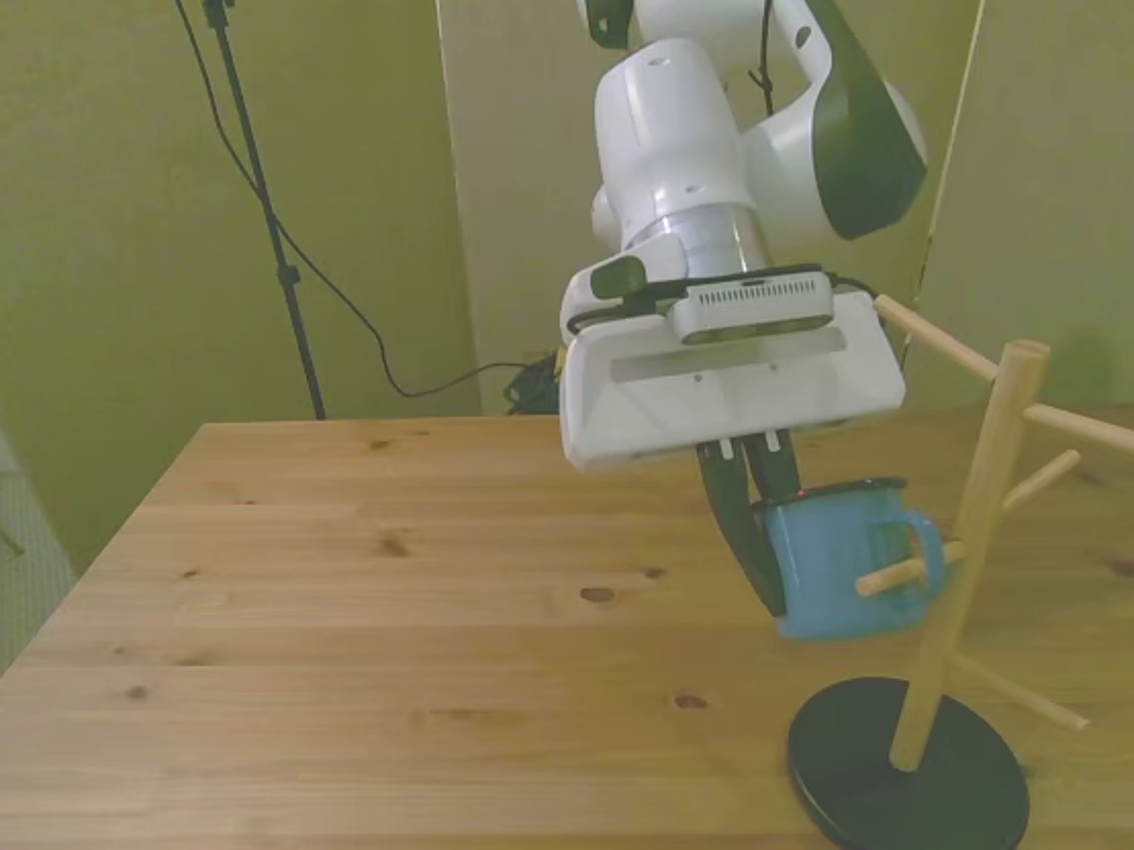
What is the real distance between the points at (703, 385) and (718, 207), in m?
0.100
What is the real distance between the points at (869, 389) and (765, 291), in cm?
8.2
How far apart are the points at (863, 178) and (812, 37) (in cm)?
12.9
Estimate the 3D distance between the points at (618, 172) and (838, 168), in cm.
13.3
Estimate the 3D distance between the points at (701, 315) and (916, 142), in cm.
17.3
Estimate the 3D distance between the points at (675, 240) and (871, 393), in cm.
14.2
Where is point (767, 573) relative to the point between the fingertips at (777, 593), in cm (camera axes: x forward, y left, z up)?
-0.9, 0.8, 1.2
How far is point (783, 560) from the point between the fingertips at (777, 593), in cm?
2.0
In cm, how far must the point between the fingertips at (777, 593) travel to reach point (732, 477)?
6.8
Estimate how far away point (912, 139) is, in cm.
47.4
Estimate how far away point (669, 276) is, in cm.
44.1
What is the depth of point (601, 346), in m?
0.446
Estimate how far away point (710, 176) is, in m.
0.457
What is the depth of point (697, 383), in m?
0.448
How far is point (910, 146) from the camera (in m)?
0.475
